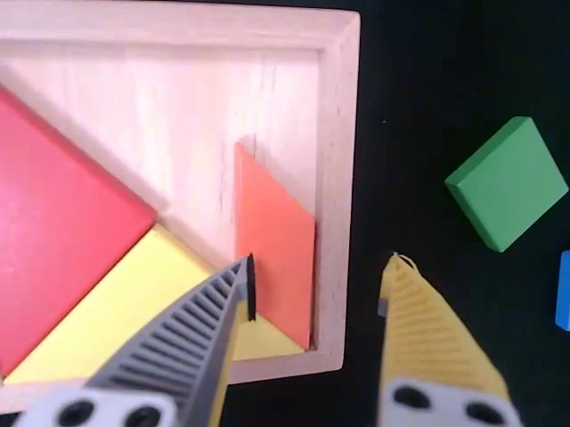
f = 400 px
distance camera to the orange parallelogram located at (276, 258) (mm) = 139
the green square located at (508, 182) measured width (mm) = 36
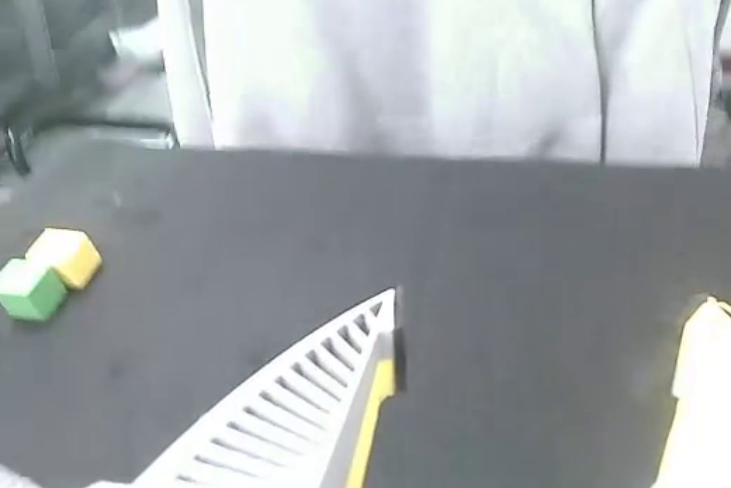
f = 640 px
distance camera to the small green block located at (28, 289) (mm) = 470
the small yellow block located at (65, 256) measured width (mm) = 37
